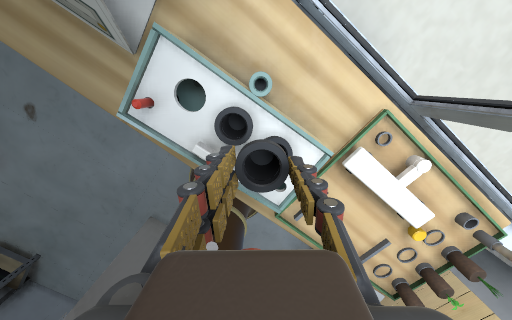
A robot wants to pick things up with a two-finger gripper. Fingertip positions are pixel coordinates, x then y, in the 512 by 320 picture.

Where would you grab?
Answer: [[453, 227], [474, 209]]

